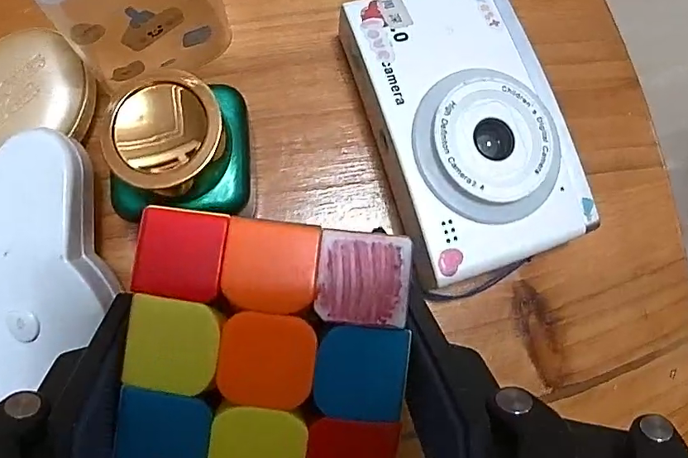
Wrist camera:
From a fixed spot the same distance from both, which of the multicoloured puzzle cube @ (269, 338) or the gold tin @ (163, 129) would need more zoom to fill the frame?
the gold tin
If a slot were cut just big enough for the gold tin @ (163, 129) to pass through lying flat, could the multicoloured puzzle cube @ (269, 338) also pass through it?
no
